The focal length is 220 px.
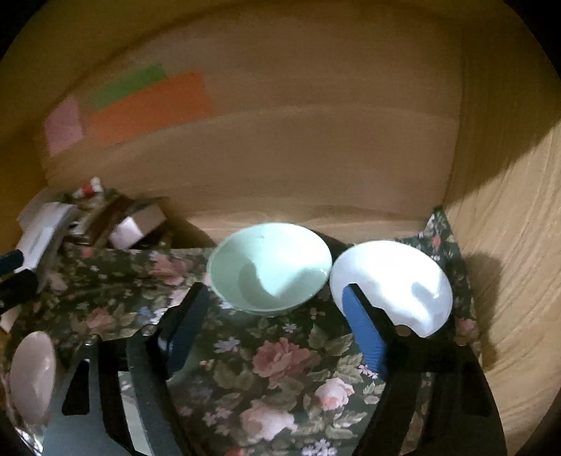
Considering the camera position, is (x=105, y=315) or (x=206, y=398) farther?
(x=105, y=315)

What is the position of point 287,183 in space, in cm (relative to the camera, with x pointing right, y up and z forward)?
(1.5, 5.9, 25.8)

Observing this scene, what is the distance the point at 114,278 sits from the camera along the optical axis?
0.240 meters

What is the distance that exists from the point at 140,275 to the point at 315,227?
25.1cm

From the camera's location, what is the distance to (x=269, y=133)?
0.720 ft

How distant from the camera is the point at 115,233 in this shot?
9.37 inches

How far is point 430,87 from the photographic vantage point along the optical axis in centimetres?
14.8

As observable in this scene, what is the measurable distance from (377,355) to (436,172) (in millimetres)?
253

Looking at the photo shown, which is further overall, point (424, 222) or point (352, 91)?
point (424, 222)

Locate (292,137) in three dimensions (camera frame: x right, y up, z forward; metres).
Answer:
(0.019, 0.103, 0.220)

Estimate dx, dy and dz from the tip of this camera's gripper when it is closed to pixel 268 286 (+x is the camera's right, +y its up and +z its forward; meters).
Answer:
(-0.010, -0.031, 0.137)

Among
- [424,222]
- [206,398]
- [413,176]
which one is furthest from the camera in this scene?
[424,222]

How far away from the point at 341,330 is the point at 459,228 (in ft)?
0.662

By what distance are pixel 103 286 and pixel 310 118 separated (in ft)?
1.257

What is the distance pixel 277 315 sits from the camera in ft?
0.719

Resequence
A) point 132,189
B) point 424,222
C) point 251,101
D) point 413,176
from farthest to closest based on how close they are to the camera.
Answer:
point 132,189 → point 424,222 → point 413,176 → point 251,101

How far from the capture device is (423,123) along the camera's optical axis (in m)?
0.178

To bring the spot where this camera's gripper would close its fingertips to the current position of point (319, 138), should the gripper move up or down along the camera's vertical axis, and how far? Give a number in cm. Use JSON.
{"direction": "up", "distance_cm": 13.8}

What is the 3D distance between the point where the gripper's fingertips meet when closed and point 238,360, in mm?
116

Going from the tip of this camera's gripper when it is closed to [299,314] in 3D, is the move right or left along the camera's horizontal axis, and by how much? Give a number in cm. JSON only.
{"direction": "right", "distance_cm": 2.7}

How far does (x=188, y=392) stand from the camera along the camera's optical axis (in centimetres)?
15.9

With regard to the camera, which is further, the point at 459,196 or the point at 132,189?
the point at 132,189

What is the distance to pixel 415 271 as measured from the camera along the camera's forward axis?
21.2 centimetres

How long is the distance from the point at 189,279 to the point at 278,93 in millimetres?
260

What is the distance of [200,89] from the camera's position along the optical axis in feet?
0.625

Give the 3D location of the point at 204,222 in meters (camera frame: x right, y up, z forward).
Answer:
(-0.104, 0.015, 0.309)

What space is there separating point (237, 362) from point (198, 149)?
0.799ft
